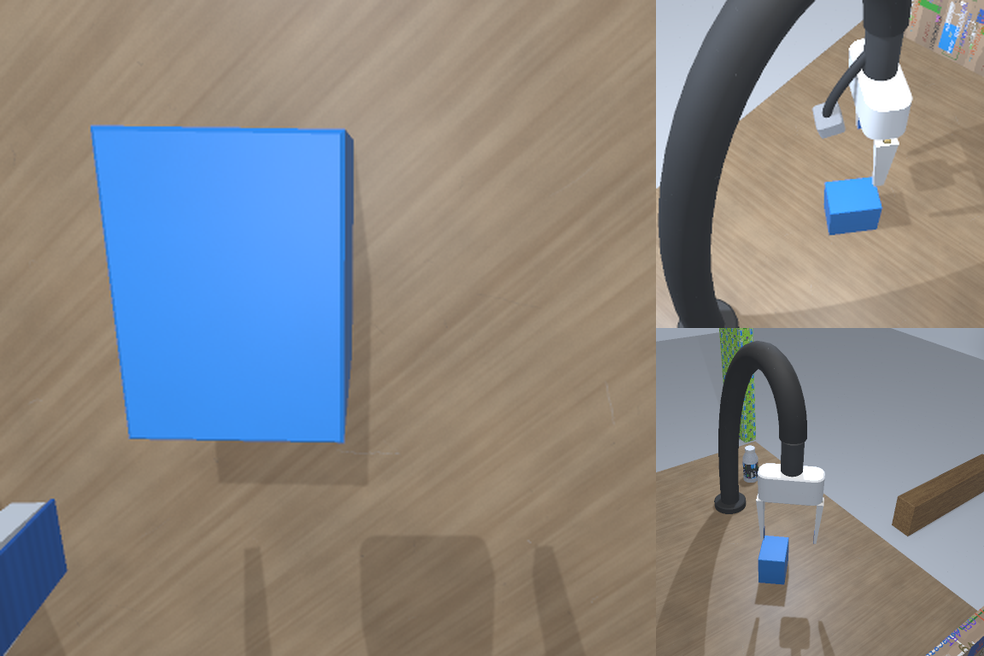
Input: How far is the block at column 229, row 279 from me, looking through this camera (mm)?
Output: 143 mm
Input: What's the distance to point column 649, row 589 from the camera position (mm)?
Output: 252 mm
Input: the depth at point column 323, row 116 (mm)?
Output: 202 mm
